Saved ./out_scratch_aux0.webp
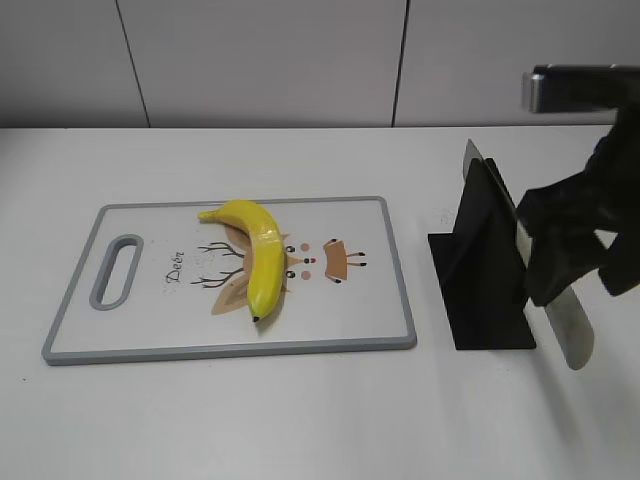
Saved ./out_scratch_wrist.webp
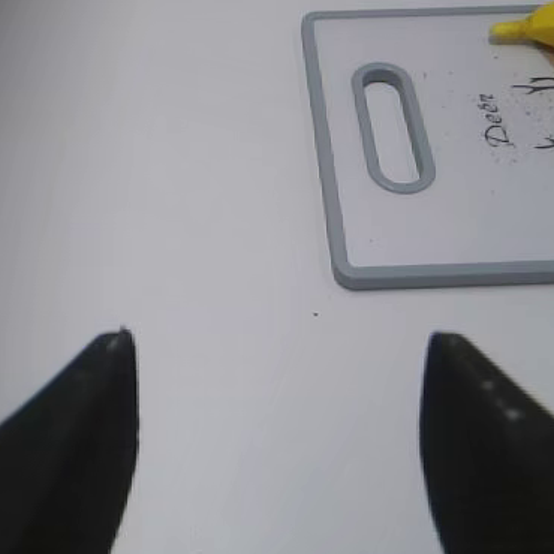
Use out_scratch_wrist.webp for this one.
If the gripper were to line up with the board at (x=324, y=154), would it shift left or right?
right

